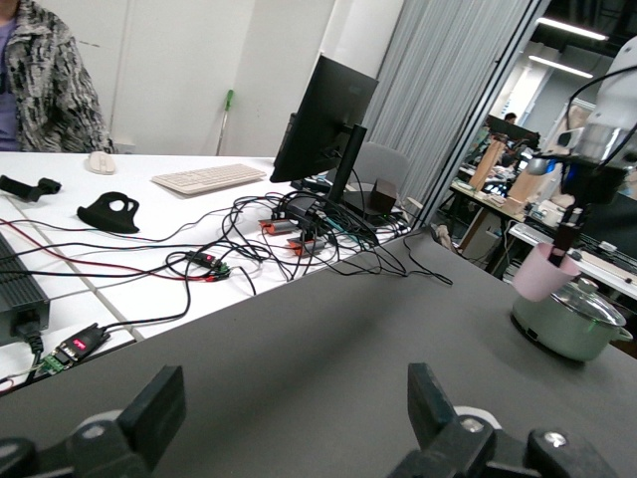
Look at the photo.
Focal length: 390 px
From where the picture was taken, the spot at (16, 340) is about 19.2 in away.
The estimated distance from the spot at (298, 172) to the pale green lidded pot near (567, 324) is 31.6 in.
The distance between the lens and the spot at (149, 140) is 92.4 in.
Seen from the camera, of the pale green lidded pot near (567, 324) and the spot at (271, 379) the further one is the pale green lidded pot near (567, 324).
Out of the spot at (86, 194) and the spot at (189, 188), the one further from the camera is the spot at (189, 188).
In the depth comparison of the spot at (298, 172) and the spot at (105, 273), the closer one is the spot at (105, 273).
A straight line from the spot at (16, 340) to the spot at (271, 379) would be 13.4 in long.
